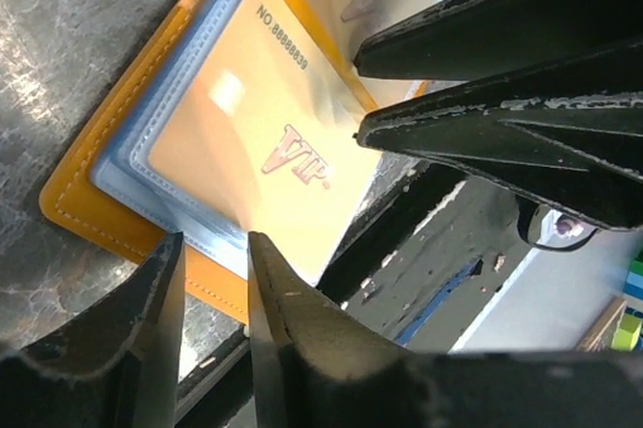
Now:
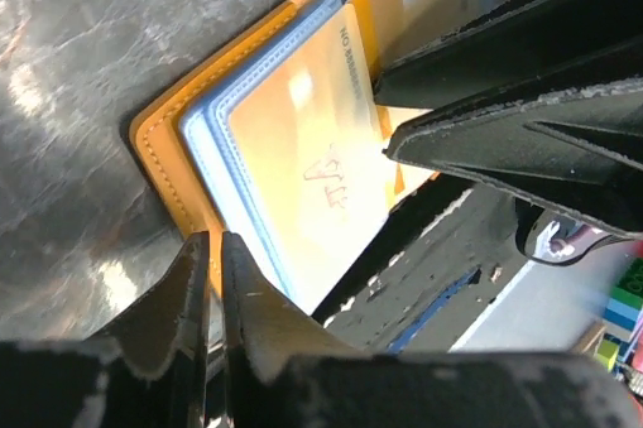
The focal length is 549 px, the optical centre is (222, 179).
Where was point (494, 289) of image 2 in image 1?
[499, 278]
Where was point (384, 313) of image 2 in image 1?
[382, 313]
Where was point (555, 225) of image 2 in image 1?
[557, 210]
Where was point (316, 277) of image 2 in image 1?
hidden
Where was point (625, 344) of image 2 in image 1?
out of view
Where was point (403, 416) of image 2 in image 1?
on the gripper
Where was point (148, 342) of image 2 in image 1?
on the gripper
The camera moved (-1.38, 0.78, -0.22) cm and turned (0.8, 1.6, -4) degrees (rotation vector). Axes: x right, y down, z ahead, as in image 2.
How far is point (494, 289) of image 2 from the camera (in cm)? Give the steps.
In image 1: (499, 278)
Lens distortion: small
Without the rotation = (499, 278) rotated by (-0.8, -1.6, 4) degrees = (473, 303)
Shift in x = 473 - 494 = -21 px
Pixels from centre = 473 - 222 = 251 px
Depth = (focal length × move right - pixels from centre × move ahead) / shift = (549 × (-1.38) - 251 × (-0.22)) / (-21) = (-757.62 - (-55.22)) / (-21) = -702.4 / (-21) = 33.4 cm
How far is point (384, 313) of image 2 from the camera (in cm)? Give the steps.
In image 1: (382, 313)
Lens distortion: small
Without the rotation = (382, 313) rotated by (-0.8, -1.6, 4) degrees = (356, 330)
Shift in x = 356 - 384 = -28 px
Pixels from centre = 356 - 222 = 134 px
Depth = (focal length × move right - pixels from centre × move ahead) / shift = (549 × (-1.38) - 134 × (-0.22)) / (-28) = (-757.62 - (-29.48)) / (-28) = -728.14 / (-28) = 26.0 cm
